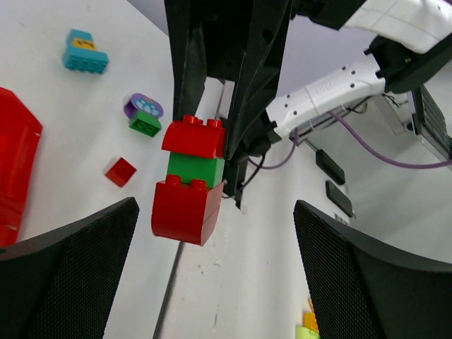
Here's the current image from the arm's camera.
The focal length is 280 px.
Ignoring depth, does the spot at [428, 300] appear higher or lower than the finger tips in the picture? lower
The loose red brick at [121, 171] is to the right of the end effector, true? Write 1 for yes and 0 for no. 0
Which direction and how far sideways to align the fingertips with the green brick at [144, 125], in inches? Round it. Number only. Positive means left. 5
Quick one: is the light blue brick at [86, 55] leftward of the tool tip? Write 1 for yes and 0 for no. 1
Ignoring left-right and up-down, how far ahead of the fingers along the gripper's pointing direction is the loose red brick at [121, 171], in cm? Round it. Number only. 18
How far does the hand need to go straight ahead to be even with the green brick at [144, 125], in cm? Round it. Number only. 28
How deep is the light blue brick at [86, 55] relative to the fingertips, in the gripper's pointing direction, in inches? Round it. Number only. 14
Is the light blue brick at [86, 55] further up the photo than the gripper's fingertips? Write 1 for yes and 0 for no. 1
